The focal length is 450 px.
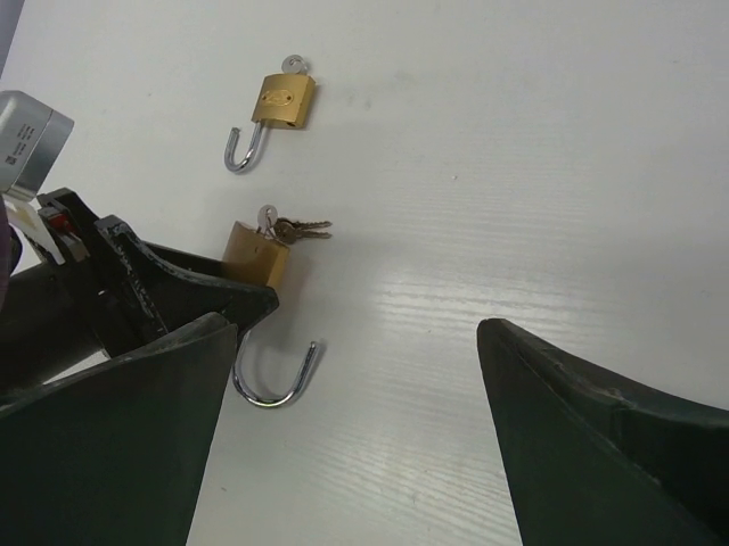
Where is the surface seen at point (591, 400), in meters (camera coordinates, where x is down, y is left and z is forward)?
(0.024, -0.042, 0.081)

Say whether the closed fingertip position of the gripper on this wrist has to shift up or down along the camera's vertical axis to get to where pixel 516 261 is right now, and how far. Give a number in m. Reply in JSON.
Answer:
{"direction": "up", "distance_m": 0.024}

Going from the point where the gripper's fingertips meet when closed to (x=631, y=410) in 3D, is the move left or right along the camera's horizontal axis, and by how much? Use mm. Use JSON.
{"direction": "right", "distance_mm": 46}

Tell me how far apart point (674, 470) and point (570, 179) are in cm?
22.0

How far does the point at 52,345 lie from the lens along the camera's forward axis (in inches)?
8.50

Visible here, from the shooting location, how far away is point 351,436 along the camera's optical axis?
0.28 meters

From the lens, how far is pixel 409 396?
26.7 centimetres

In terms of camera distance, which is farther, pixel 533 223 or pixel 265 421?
pixel 265 421

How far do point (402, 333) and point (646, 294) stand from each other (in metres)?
0.13

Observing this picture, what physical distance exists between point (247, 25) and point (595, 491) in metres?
0.45

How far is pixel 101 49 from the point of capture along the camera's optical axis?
0.53 m

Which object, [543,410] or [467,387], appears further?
[467,387]

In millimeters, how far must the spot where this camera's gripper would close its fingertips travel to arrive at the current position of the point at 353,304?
149

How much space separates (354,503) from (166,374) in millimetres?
212

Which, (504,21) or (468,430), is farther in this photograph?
(504,21)

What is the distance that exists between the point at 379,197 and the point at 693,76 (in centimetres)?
18.6

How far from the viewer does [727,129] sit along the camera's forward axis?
0.22 meters

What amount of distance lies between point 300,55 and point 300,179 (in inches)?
4.47

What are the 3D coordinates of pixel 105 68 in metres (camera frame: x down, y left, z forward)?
(-0.233, 0.297, 0.513)

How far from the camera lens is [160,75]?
45.9 cm

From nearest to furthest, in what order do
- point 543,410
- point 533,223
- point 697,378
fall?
point 543,410 < point 697,378 < point 533,223

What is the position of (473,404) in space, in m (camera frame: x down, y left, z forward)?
(0.076, -0.063, 0.250)

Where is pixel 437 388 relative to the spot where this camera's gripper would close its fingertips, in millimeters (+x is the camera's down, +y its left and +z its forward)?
(51, -47, 112)

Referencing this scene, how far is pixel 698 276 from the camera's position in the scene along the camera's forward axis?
0.21 meters

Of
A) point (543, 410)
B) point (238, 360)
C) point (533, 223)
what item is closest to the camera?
point (543, 410)

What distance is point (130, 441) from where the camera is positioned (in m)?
0.08

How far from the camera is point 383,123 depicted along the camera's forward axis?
0.32 m
